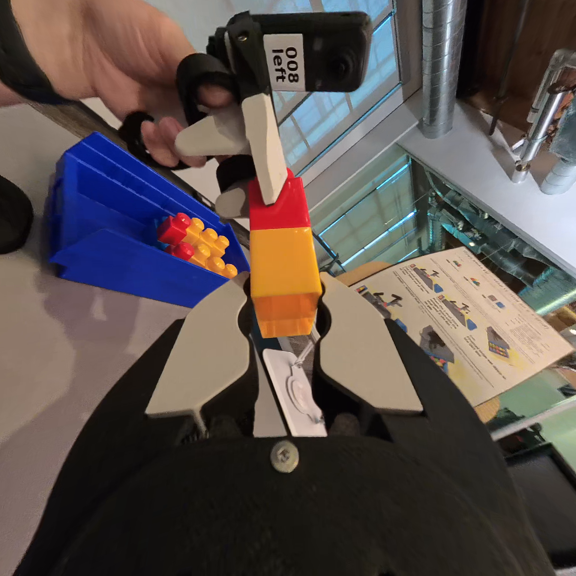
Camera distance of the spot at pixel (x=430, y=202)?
417.2 centimeters from the camera.
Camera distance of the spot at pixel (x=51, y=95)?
17.5 centimeters from the camera.
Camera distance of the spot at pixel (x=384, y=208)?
491.0 centimeters from the camera.
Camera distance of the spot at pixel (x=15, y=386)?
20.1 centimeters from the camera.
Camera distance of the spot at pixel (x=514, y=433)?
330.3 centimeters from the camera.
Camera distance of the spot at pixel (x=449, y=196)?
351.4 centimeters from the camera.
